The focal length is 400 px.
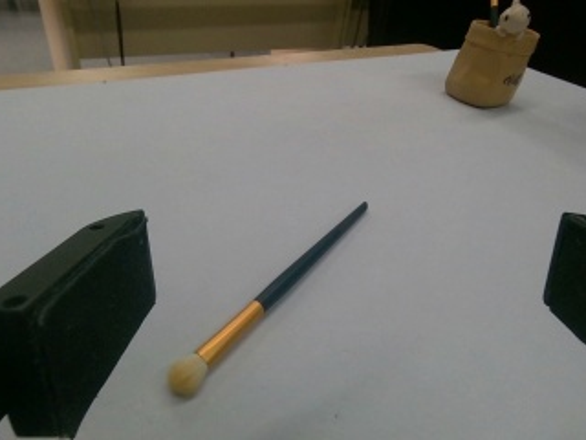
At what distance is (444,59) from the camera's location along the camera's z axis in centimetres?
57.4

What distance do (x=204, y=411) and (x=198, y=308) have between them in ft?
0.152

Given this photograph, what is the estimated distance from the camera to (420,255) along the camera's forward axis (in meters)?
0.222

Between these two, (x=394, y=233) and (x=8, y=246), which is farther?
(x=394, y=233)

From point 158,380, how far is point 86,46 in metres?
1.524

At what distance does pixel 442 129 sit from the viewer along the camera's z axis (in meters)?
0.373

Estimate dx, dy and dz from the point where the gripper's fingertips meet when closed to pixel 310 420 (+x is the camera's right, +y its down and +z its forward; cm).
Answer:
(-0.8, 7.0, 3.1)

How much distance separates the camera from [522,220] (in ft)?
0.866

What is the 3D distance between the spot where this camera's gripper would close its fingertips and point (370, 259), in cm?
10.9

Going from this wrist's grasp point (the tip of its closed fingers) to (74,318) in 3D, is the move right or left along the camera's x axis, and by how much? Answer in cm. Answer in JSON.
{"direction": "left", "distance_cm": 4.9}

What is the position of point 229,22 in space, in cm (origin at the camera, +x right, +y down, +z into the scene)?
(-25.2, -79.1, 160.0)

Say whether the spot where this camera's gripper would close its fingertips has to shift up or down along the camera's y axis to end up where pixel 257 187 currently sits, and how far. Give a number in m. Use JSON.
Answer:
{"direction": "up", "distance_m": 0.023}

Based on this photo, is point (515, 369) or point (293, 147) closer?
point (515, 369)

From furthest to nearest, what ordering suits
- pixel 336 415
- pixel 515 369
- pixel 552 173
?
pixel 552 173 > pixel 515 369 > pixel 336 415

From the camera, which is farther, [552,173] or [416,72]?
[416,72]

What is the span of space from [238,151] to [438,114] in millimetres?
224

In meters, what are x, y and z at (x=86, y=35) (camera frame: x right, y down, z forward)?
(-0.688, -0.617, 1.346)

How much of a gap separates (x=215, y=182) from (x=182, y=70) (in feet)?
0.876

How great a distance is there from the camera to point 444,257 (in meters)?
0.224

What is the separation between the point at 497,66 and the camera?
0.406 metres

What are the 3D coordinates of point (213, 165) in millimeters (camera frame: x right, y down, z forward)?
(-54, -37, 271)

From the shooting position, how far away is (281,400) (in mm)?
148

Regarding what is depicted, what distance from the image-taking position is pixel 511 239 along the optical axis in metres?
0.246

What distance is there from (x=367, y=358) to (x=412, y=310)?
38 millimetres

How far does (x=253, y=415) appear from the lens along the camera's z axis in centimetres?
14.2

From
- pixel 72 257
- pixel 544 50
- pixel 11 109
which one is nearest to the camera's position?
pixel 72 257

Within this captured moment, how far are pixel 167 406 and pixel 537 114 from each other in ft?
1.560
